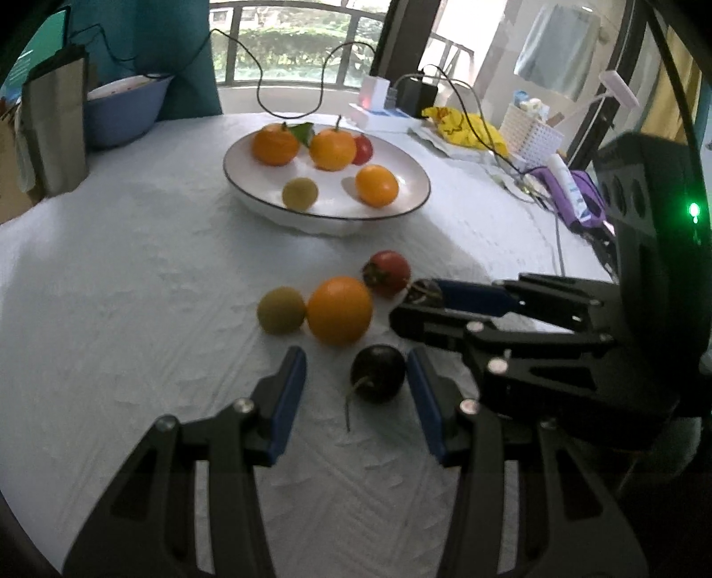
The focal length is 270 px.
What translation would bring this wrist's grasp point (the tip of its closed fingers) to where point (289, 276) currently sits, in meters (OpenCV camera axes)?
(-0.038, -0.041, 0.032)

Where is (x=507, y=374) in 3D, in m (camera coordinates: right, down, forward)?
(0.049, 0.028, 0.073)

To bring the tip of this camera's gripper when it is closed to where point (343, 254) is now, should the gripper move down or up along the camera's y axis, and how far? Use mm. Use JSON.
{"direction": "up", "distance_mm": 57}

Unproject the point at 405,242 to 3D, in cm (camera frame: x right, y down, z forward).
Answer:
(4.0, -3.4, 20.5)

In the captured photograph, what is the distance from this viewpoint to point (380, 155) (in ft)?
0.858

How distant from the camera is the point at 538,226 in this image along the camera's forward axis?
28.9cm

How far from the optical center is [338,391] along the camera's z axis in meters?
0.126

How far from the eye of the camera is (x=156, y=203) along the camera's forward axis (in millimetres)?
175

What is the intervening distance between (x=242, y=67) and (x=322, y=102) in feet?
1.995

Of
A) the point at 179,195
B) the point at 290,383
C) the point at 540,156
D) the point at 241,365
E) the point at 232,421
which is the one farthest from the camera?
the point at 540,156

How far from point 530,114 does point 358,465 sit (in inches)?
21.85

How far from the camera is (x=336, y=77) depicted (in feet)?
4.798

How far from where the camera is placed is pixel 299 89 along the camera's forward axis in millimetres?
1392

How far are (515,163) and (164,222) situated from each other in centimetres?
49.6

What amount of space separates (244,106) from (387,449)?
187.4 cm

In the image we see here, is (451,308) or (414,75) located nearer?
(451,308)

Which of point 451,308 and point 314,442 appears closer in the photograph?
point 314,442

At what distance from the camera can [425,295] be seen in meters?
0.149

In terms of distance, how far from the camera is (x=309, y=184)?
183mm

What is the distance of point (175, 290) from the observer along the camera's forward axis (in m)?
0.136

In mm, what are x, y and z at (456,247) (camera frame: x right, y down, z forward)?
(87, -33, 217)

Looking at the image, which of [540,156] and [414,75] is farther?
[540,156]

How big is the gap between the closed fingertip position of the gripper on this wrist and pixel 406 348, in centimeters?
3.5

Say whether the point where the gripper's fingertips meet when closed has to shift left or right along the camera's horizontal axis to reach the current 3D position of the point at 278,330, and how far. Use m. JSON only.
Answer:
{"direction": "left", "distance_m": 0.037}

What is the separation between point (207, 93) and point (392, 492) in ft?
1.564

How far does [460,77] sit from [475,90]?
0.157m

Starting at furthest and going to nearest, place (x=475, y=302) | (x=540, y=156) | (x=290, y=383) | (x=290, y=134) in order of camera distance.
(x=540, y=156)
(x=290, y=134)
(x=475, y=302)
(x=290, y=383)
